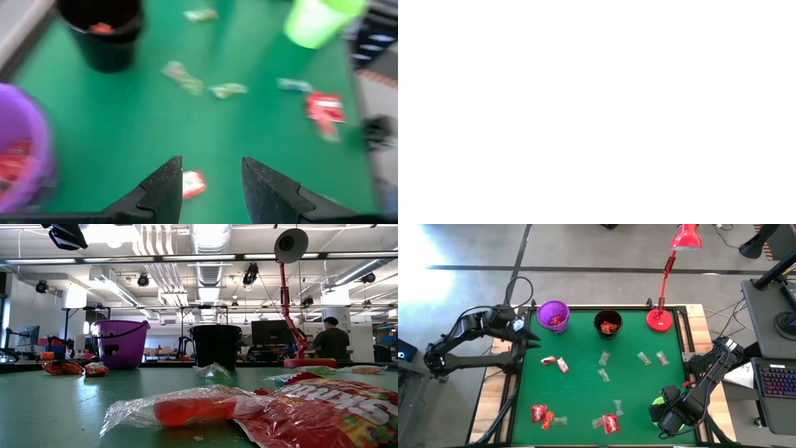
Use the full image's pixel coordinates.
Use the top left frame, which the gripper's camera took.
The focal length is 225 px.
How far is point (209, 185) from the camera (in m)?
0.38
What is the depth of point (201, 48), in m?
0.52
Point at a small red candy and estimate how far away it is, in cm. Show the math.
Position in the image: (192, 185)
Opposite edges: (194, 171), (194, 196)
Size in the image = 196 - 171 = 25 px
Real size: about 4.1 cm
Depth = focal length * real size / size in the image = 225 * 4.1 / 25 = 36.9 cm
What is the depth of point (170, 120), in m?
0.42
